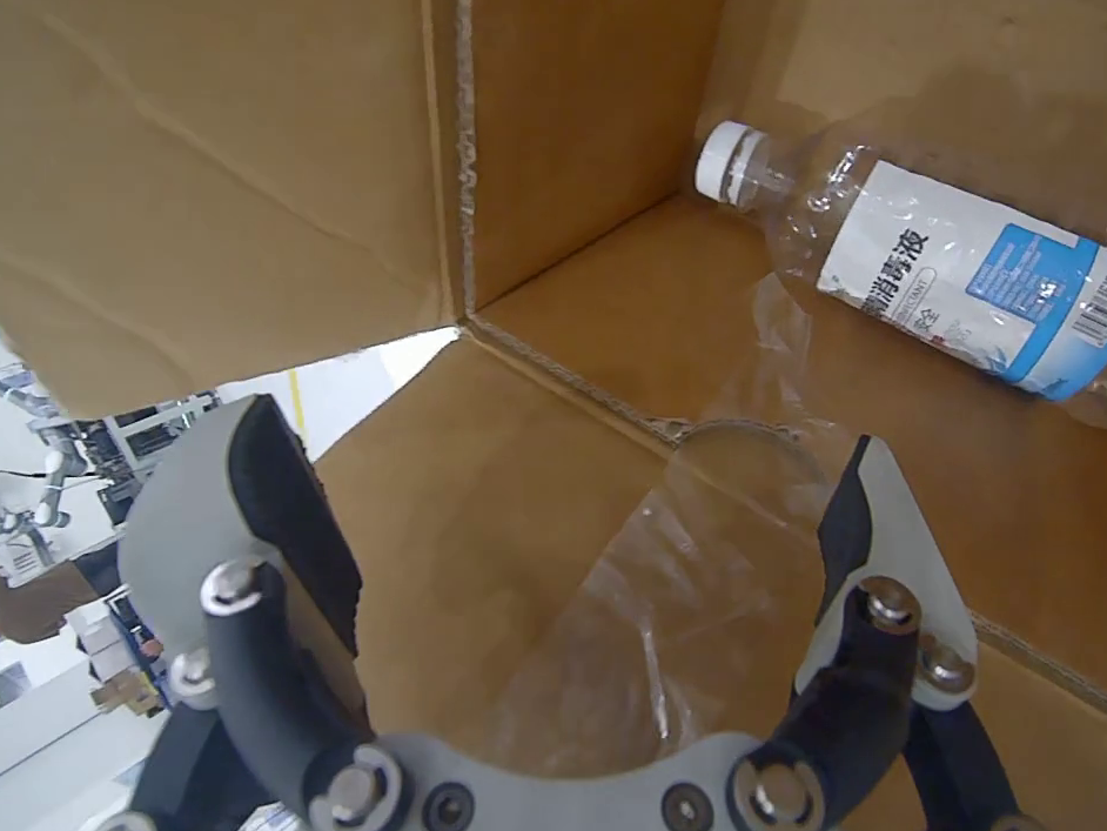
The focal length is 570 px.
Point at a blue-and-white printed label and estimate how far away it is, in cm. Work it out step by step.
Pixel: (1015, 294)
Endpoints: (959, 357), (1019, 212)
Span in pixels = sqrt((1019 - 959)^2 + (357 - 212)^2) = 157 px
Real span: about 5.1 cm
Distance = focal length * real span / span in pixels = 570 * 5.1 / 157 = 18.5 cm
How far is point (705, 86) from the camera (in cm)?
26.9
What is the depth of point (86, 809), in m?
4.799
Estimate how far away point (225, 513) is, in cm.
8.6
